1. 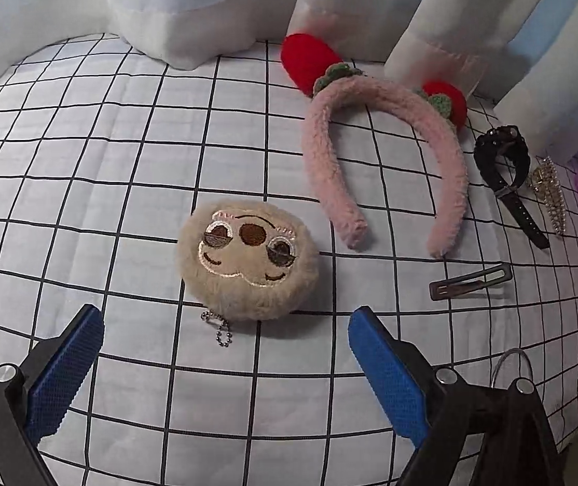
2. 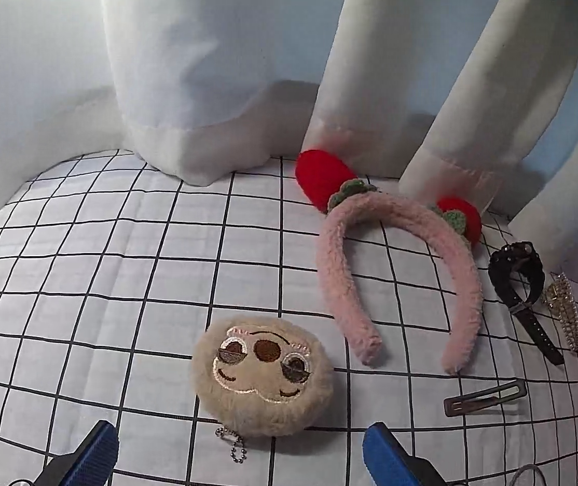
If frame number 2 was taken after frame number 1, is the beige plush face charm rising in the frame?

no

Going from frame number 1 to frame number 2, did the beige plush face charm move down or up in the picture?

down

